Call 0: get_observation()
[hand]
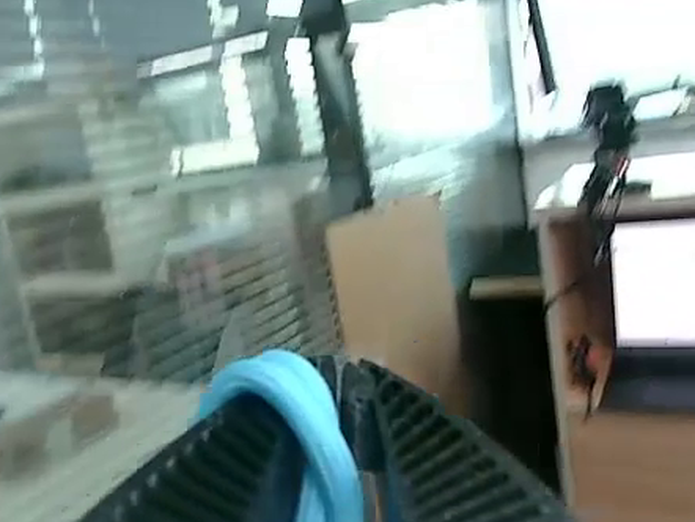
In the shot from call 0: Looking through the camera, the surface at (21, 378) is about 0.83 m away.
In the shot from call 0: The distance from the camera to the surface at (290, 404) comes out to 0.11 m.
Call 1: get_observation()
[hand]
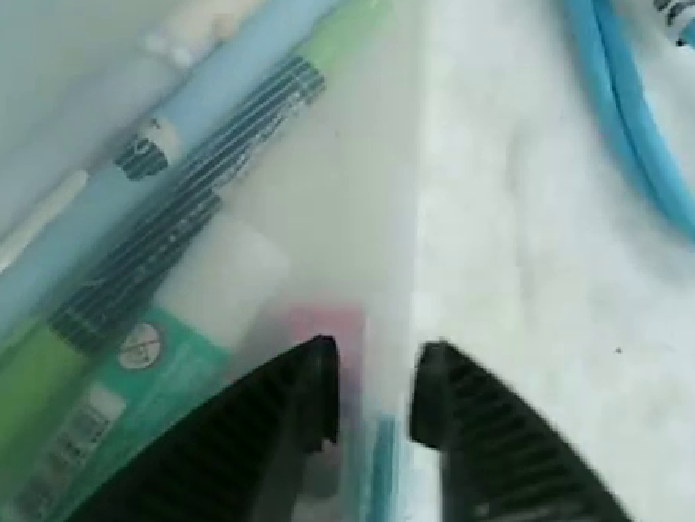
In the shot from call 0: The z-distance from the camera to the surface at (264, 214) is 1.21 m.
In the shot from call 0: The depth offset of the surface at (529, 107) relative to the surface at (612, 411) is 1.11 m.
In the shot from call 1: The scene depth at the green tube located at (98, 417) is 0.14 m.
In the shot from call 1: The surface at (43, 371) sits 0.15 m from the camera.
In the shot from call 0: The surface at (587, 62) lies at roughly 2.41 m from the camera.
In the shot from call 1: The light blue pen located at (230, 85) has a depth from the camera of 0.17 m.
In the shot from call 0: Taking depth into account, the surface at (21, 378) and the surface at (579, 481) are 1.04 m apart.
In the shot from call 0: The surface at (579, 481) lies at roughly 1.38 m from the camera.
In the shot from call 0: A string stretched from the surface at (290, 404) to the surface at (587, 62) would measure 2.54 m.
